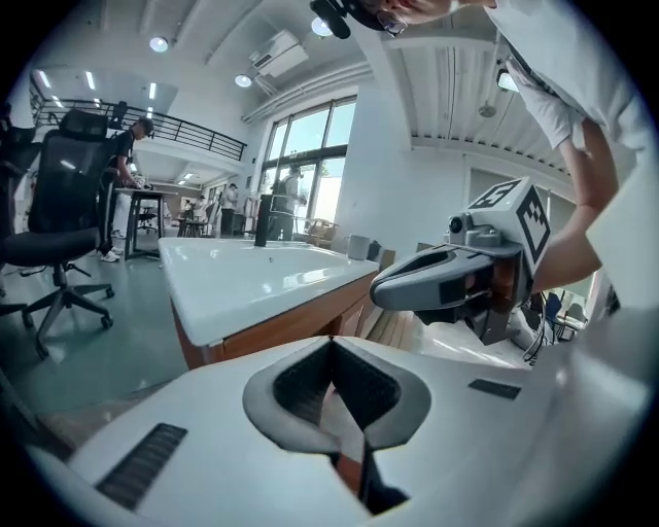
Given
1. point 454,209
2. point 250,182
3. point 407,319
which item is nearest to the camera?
point 407,319

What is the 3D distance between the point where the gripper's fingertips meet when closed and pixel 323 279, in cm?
18.7

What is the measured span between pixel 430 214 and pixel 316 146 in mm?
3629

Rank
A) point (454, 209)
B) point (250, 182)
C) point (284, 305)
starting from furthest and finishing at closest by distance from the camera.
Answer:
point (250, 182)
point (454, 209)
point (284, 305)

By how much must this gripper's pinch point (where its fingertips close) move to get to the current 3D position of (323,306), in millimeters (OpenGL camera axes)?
(-20, -35, -185)

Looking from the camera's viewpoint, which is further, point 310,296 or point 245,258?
point 245,258

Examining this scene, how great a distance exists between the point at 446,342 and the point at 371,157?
3480 mm

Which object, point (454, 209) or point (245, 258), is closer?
point (245, 258)

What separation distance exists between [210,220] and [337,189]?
2.851 metres

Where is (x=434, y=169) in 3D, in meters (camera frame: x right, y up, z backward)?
(1.939, 1.715, -2.350)

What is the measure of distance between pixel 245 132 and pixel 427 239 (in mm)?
7690

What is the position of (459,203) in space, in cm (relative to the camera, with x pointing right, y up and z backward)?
(230.4, 102.7, -221.1)

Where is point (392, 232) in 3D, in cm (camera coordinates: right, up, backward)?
(120.3, 55.4, -285.0)

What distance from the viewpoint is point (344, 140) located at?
3.452 metres

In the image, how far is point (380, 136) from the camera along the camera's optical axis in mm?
2732

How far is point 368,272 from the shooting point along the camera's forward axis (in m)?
0.534

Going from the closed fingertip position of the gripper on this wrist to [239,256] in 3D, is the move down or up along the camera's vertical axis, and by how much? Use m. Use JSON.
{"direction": "up", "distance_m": 0.063}

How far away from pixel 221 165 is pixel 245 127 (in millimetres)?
2090

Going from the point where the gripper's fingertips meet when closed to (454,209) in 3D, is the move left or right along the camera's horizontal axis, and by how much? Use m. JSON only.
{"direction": "right", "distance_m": 2.206}

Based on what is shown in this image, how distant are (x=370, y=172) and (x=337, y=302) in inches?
131.59

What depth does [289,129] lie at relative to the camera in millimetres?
4428

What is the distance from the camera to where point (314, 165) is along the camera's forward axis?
396.5cm

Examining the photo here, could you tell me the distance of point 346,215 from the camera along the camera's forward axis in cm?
327.3

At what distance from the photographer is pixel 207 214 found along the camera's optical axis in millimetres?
2230

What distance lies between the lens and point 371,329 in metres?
1.402

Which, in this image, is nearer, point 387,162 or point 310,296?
point 310,296

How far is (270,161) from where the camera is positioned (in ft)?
16.017
